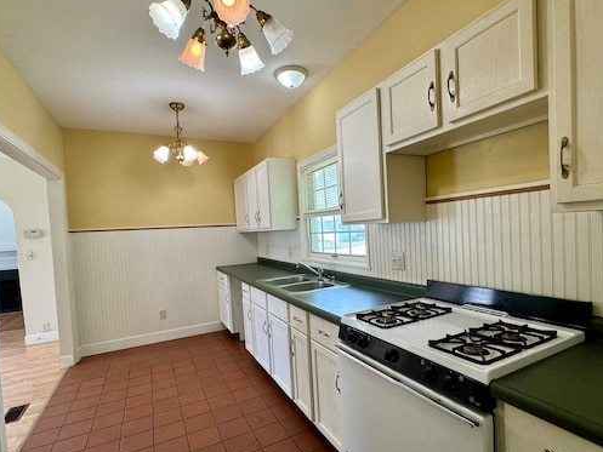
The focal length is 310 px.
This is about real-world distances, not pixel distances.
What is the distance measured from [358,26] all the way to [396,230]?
1.32m

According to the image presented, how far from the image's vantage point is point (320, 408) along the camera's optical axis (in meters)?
1.83

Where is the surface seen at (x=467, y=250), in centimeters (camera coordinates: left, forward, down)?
(-85, 158, 13)

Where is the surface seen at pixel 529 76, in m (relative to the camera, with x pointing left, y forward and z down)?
(-0.75, 1.05, -0.49)

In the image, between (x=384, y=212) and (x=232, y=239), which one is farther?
(x=232, y=239)

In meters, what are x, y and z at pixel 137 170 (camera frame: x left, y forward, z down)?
(2.00, 3.87, -0.67)

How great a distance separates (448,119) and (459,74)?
17 centimetres

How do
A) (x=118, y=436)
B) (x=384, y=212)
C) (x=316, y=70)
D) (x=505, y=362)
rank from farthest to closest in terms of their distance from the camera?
(x=316, y=70) > (x=118, y=436) > (x=384, y=212) > (x=505, y=362)

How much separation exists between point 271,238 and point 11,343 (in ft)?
12.1

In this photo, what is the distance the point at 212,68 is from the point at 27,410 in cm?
309

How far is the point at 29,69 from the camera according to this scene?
2.34 m

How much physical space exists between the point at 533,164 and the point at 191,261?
12.4ft

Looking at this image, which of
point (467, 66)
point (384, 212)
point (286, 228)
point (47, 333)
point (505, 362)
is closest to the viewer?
point (505, 362)

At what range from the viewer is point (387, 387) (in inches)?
47.9

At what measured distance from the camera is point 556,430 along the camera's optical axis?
0.75 metres

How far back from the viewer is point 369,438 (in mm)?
1334

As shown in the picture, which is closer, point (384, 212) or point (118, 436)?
point (384, 212)

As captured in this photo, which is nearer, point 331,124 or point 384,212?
point 384,212

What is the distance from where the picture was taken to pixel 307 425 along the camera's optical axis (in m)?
2.05

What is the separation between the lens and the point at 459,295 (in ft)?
5.25

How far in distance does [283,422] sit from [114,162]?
11.2 ft

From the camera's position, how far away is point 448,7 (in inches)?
63.2

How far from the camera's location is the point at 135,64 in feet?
7.70
